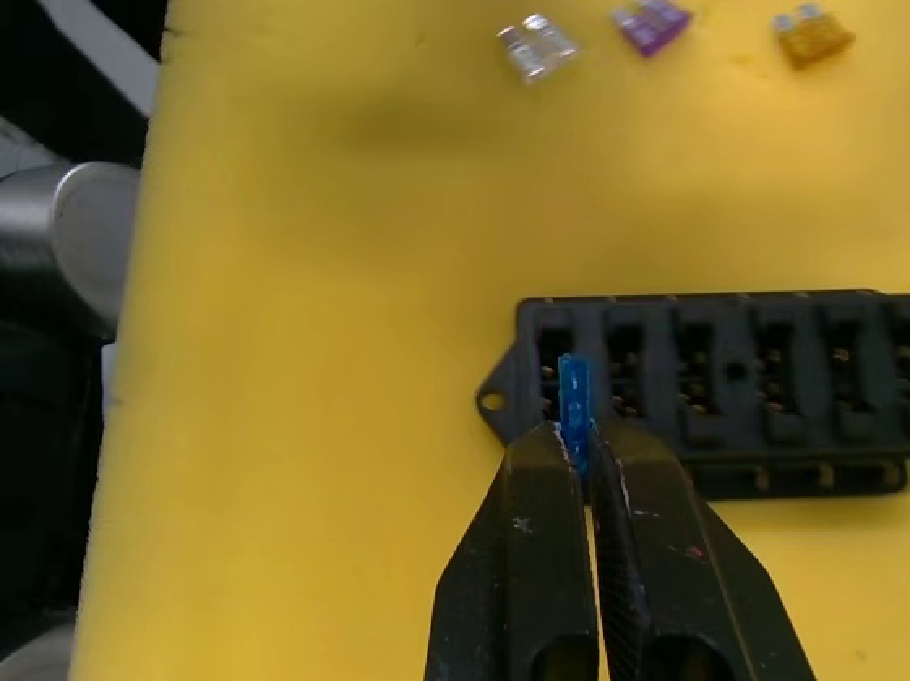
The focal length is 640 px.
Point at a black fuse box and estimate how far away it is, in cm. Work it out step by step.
Pixel: (730, 389)
Opposite edges: (709, 293), (715, 497)
Span in the image = sqrt((715 - 709)^2 + (497 - 293)^2) = 204 px
Real span ≈ 4.5 cm
Distance from the camera = focal length * real span / span in the image = 640 * 4.5 / 204 = 14.1 cm
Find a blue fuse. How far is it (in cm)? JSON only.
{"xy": [571, 396], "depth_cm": 10.7}
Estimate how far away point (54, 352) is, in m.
0.320
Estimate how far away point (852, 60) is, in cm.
18.1
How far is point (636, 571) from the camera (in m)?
0.064
